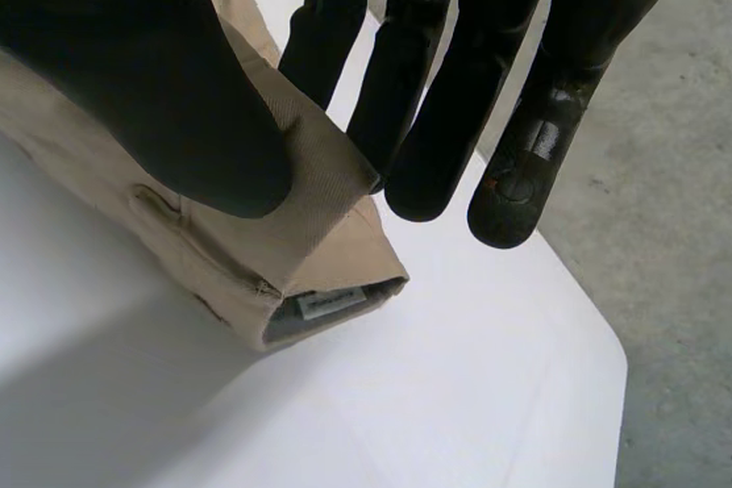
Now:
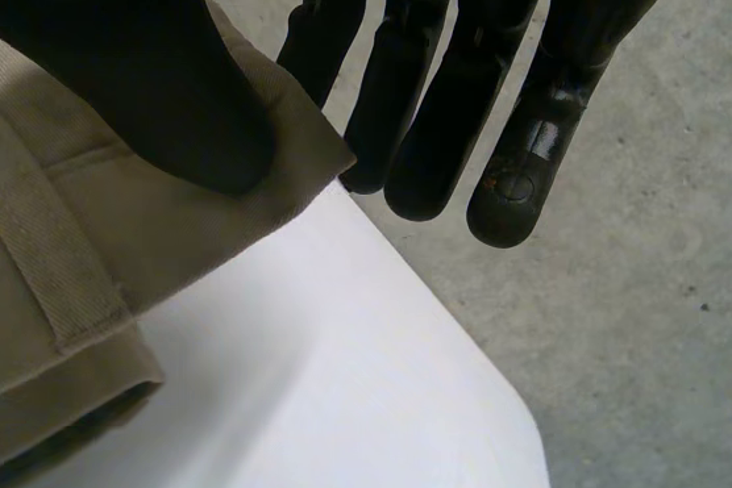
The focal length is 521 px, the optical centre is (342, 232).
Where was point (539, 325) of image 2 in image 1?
[637, 283]
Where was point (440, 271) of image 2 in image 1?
[561, 236]
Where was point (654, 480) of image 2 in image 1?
[722, 412]
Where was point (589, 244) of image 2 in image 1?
[684, 225]
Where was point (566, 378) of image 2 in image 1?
[655, 325]
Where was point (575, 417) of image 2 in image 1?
[660, 356]
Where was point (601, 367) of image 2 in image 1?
[685, 320]
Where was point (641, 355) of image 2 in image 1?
[720, 315]
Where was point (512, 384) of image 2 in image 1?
[611, 325]
